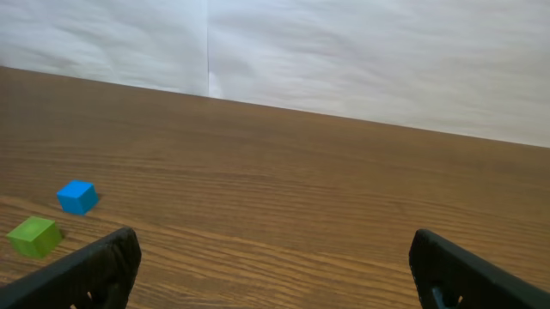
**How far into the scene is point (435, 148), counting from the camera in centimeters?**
54.4 cm

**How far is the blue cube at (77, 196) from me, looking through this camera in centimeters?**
31.1 cm

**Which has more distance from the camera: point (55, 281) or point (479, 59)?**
point (479, 59)

